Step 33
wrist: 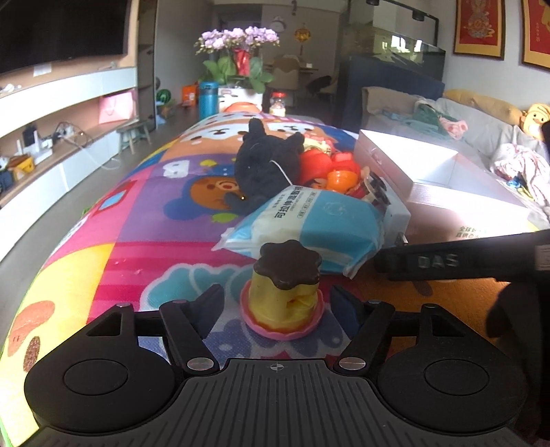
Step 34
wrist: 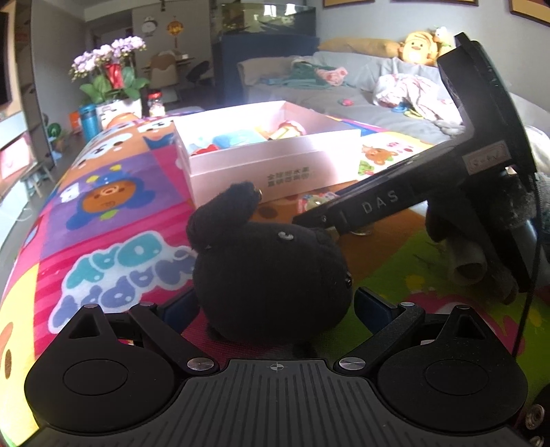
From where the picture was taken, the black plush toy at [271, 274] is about 11 cm away.
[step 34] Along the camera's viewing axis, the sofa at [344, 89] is 142 cm out.
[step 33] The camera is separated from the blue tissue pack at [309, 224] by 18 cm.
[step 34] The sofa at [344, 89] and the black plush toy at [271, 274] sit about 164 cm from each other.
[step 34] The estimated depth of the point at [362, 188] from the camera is 14 cm.
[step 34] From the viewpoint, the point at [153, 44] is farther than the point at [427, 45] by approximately 280 cm.
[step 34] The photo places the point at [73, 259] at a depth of 20 cm.
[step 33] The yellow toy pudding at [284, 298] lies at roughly 13 cm from the camera.
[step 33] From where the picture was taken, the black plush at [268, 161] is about 23 cm away.
